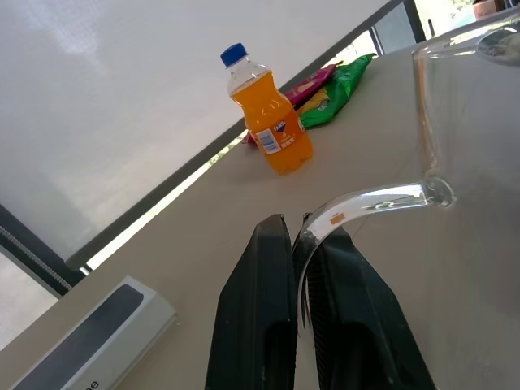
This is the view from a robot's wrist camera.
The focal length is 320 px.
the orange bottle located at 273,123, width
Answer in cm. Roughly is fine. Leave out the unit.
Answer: 5
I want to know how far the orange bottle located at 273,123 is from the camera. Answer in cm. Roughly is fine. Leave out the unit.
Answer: 37
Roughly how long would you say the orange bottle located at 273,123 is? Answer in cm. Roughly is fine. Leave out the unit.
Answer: 16
